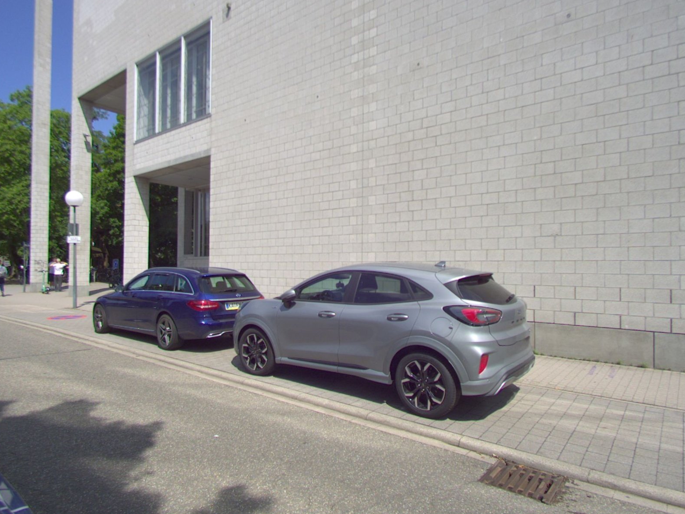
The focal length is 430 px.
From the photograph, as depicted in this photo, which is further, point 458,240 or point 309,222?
point 309,222

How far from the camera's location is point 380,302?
4.84 m

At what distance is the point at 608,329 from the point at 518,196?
2.45 metres

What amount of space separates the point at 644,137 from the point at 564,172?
3.59ft

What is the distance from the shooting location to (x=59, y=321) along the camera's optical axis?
11.5 m

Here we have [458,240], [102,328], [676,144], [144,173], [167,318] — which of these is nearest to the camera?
[676,144]

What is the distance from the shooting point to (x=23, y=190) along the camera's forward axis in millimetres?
27457

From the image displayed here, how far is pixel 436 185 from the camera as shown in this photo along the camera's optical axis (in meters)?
8.43

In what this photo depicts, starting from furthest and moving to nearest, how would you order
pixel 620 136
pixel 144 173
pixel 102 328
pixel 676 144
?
pixel 144 173 > pixel 102 328 > pixel 620 136 > pixel 676 144

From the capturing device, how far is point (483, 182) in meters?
7.91

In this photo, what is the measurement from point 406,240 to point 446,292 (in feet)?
14.5

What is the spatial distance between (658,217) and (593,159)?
123cm

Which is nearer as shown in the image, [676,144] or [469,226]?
[676,144]

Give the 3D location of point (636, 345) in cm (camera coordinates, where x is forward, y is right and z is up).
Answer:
(647, 429, -126)

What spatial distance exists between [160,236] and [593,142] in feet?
113

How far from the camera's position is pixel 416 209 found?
8.70 m

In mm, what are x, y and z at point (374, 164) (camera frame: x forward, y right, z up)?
(9331, 689, 1940)

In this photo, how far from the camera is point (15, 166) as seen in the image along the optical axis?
30869mm

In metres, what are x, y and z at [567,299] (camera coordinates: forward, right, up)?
(7.02, 3.59, -0.66)

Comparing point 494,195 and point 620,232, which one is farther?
point 494,195

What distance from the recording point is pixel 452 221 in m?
8.19

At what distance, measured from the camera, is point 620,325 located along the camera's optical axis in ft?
21.5

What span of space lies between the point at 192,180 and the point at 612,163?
45.3ft
